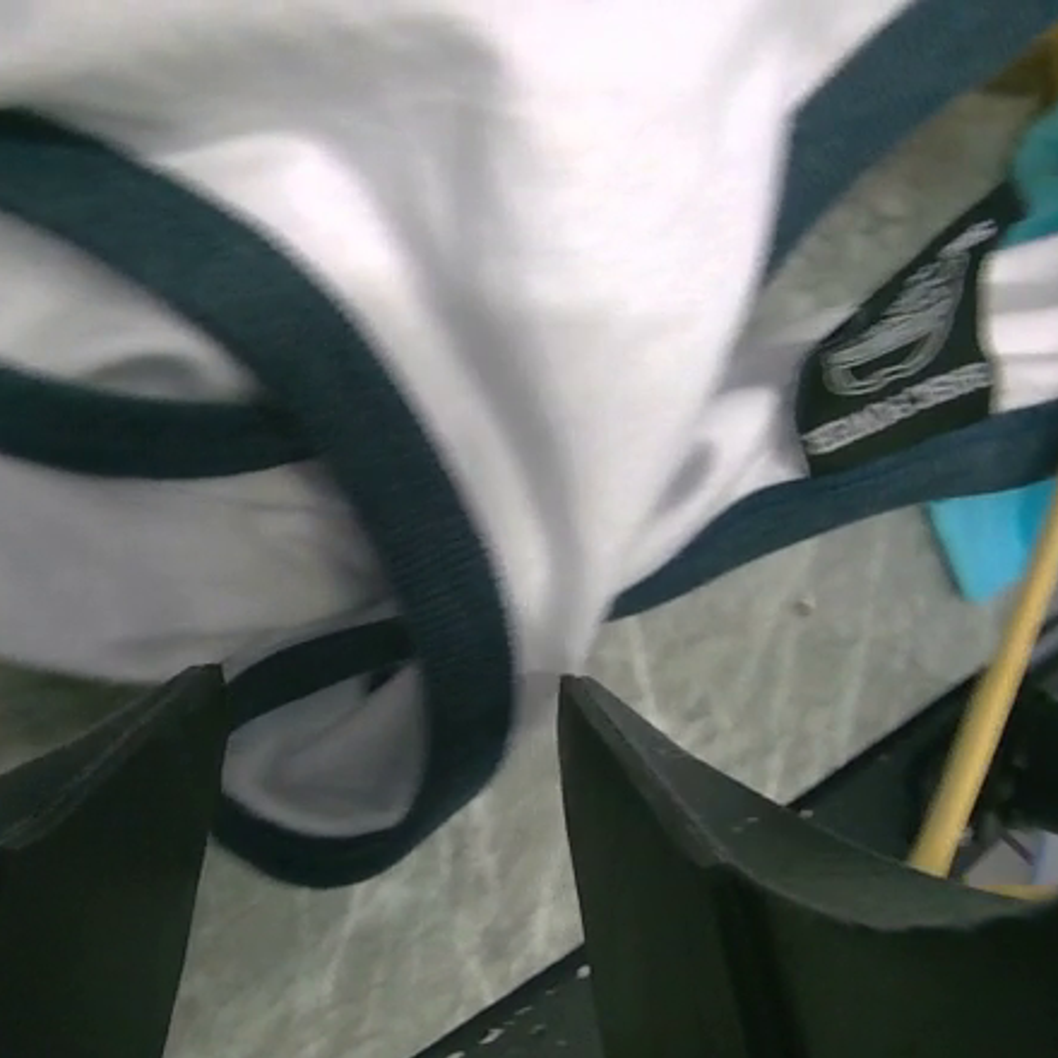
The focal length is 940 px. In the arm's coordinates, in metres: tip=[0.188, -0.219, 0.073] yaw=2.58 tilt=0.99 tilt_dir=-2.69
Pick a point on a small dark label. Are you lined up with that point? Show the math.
Small dark label: at (902, 373)
Where the gripper would land, going straight down: (389, 694)
Offset right in the picture: about 0.077 m
Offset up in the picture: about 0.053 m
Picture right, in the arm's axes = (cos(yaw), sin(yaw)) = (cos(2.58), sin(2.58)) = (-0.846, 0.533)
Picture up, in the arm's axes = (-sin(yaw), cos(yaw)) = (-0.533, -0.846)
Move = offset right * picture right + offset up * picture up = 0.077 * (-0.846, 0.533) + 0.053 * (-0.533, -0.846) = (-0.093, -0.004) m
Goal = tip + move = (0.188, -0.219) + (-0.093, -0.004) = (0.095, -0.223) m
Length of the move = sqrt((-0.093)^2 + (-0.004)^2) = 0.093 m
Lined up (within 0.02 m)? 0.093 >= 0.02, so no
